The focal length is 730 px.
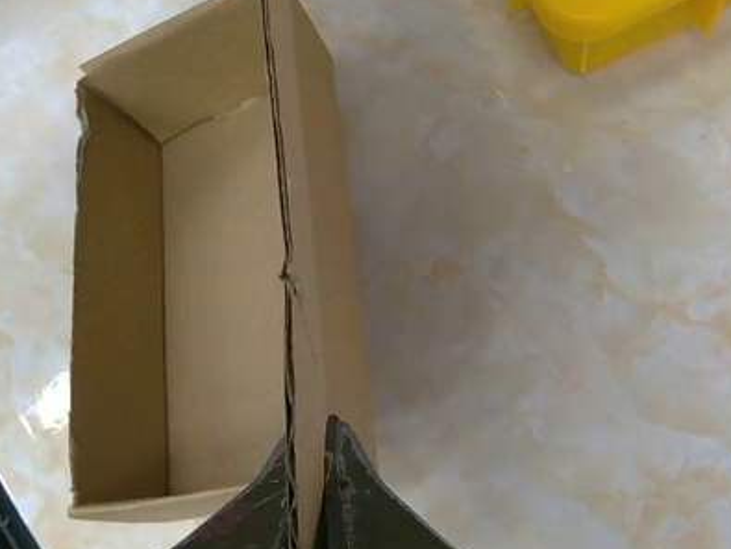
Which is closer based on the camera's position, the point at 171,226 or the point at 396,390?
the point at 396,390

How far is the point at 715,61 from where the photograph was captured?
0.982 feet

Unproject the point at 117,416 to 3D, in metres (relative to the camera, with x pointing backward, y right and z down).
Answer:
(-0.263, -0.092, 0.053)

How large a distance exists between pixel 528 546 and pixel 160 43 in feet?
0.782

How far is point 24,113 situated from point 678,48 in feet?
0.983

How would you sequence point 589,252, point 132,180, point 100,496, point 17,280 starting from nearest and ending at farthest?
1. point 100,496
2. point 589,252
3. point 132,180
4. point 17,280

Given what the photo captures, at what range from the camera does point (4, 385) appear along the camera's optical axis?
0.322m

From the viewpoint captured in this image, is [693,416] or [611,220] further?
[611,220]

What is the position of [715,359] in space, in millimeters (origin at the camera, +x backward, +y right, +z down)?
(-269, 129, 32)

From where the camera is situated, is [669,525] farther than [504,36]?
No

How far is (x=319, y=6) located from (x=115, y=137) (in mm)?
111

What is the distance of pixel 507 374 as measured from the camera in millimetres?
282

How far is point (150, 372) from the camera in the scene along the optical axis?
284 millimetres

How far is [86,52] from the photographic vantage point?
1.186 feet

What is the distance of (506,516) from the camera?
26.7 centimetres

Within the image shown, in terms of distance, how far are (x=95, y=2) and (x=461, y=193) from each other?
0.212 m

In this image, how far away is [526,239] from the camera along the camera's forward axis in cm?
29.4

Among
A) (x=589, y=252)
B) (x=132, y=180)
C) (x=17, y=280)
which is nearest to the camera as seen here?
(x=589, y=252)

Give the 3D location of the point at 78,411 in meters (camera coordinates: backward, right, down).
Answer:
(-0.248, -0.101, 0.048)

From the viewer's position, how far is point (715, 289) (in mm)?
276

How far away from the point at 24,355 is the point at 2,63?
0.504 ft

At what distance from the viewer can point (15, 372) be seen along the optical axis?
32.3cm

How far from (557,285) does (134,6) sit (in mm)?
245
